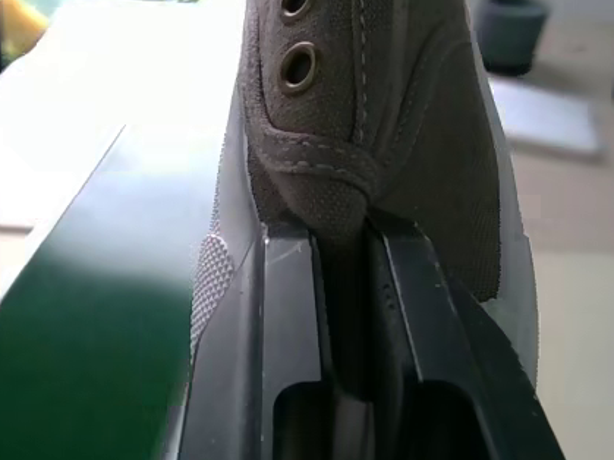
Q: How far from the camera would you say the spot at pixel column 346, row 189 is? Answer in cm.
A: 8.8 cm
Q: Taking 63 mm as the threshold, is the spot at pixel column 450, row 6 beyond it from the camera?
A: yes
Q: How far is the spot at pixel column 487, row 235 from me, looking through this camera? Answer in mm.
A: 116 mm
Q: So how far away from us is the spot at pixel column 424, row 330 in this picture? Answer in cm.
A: 6.8 cm
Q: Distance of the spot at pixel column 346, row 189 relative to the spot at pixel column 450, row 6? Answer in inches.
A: 1.9 in
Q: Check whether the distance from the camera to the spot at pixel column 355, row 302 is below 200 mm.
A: yes
